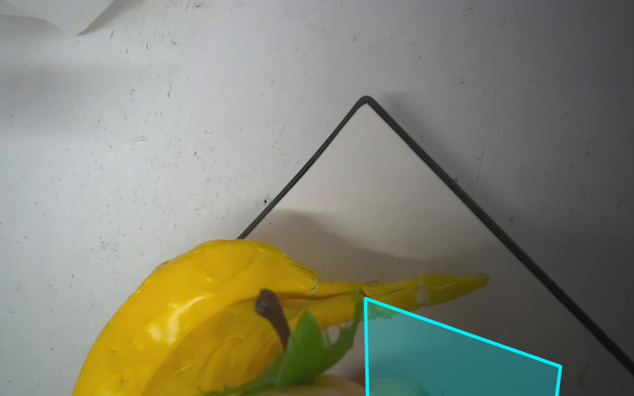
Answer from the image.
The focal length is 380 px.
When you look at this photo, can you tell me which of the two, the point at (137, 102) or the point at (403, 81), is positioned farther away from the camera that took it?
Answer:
When the point at (137, 102) and the point at (403, 81) are compared by camera distance, the farther is the point at (137, 102).
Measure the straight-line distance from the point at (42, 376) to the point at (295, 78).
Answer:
Taking depth into account, the point at (42, 376) and the point at (295, 78) are 219 millimeters apart.
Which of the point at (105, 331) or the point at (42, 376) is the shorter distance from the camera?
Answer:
Of the point at (42, 376) and the point at (105, 331), the one nearer the lens is the point at (105, 331).
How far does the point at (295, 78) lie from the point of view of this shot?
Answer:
The distance between the lens and the point at (295, 78) is 207 millimeters.
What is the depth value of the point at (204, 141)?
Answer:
Measured from the camera, the point at (204, 141) is 211 millimeters away.
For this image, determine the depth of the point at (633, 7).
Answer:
The camera sees the point at (633, 7) at a depth of 178 millimeters.
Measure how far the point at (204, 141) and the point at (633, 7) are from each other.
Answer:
The point at (633, 7) lies at a distance from the point at (204, 141) of about 195 millimeters.
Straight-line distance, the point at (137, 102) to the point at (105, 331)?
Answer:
The vector from the point at (137, 102) to the point at (105, 331) has a length of 144 millimeters.
